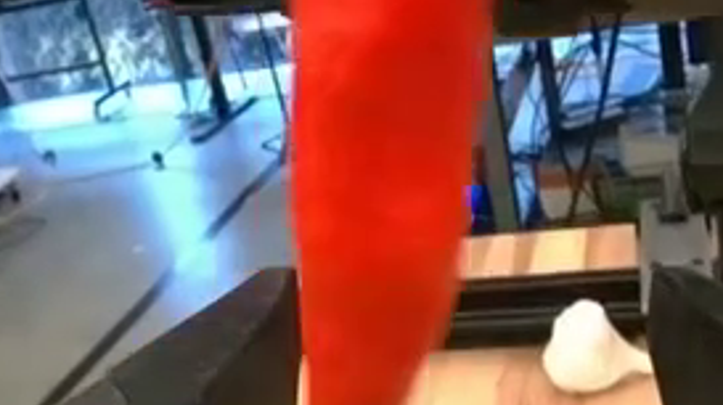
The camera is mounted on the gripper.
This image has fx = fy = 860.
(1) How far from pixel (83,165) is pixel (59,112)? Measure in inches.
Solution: 31.6 inches
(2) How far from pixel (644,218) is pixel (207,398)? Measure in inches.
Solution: 26.9 inches
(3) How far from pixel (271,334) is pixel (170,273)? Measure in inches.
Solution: 119.4 inches
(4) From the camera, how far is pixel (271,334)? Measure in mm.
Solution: 91 millimetres
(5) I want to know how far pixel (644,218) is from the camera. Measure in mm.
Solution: 710 millimetres
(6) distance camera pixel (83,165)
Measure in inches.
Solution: 181.9 inches
